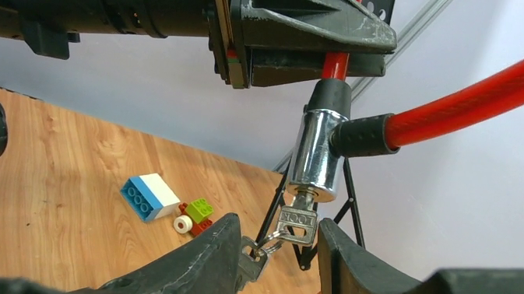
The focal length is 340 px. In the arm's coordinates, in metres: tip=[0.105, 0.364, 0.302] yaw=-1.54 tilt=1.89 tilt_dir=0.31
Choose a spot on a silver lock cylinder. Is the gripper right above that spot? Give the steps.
Silver lock cylinder: pixel (314, 156)
Where the gripper would land: (277, 222)
Offset right in the image ≈ -0.004 m
Offset up in the image ≈ 0.012 m
Image right, in the arm's axes = (cos(yaw), sin(yaw)) = (cos(-1.54), sin(-1.54)) = (0.031, -1.000)
Image up, in the arm's axes = (-sin(yaw), cos(yaw)) = (1.000, 0.031)
Move = offset right * image right + offset up * image up = -0.004 * (0.031, -1.000) + 0.012 * (1.000, 0.031) = (0.012, 0.004) m
Target = tip + move = (0.105, 0.364) + (0.012, 0.004) = (0.117, 0.368) m
Distance to move = sqrt(0.012^2 + 0.004^2) = 0.013 m
Lined up (within 0.02 m)? 0.013 < 0.02, so yes
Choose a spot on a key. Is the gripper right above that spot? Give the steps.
Key: pixel (299, 222)
Where the gripper would land: (277, 222)
Offset right in the image ≈ 0.006 m
Offset up in the image ≈ -0.004 m
Image right, in the arm's axes = (cos(yaw), sin(yaw)) = (cos(-1.54), sin(-1.54)) = (0.031, -1.000)
Image up, in the arm's axes = (-sin(yaw), cos(yaw)) = (1.000, 0.031)
Move = offset right * image right + offset up * image up = 0.006 * (0.031, -1.000) + (-0.004) * (1.000, 0.031) = (-0.004, -0.006) m
Target = tip + move = (0.105, 0.364) + (-0.004, -0.006) = (0.101, 0.358) m
Distance to move = sqrt((-0.004)^2 + (-0.006)^2) = 0.007 m
Lined up (within 0.02 m)? 0.007 < 0.02, so yes
